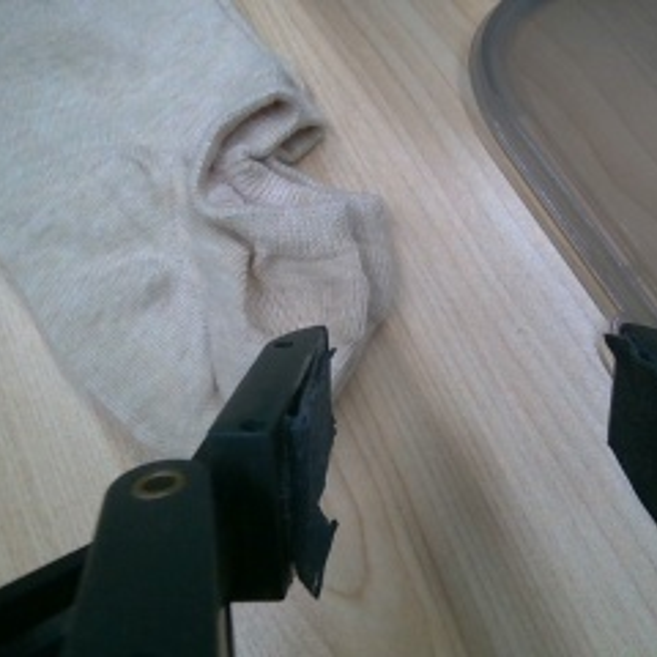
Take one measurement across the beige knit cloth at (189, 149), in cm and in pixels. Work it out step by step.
Actual size ≈ 9.1 cm
Edge pixels: (4, 264), (297, 83)
Size in pixels = √((297 - 4)² + (264 - 83)²) = 344 px
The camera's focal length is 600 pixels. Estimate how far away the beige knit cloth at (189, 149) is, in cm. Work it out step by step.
Distance = focal length · actual size / size in pixels = 600 · 9.1 / 344 = 15.9 cm
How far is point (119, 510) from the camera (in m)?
0.06
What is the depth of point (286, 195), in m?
0.16
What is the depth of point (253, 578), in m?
0.07
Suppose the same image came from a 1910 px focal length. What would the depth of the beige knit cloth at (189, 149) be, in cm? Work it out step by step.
Distance = focal length · actual size / size in pixels = 1910 · 9.1 / 344 = 50.5 cm
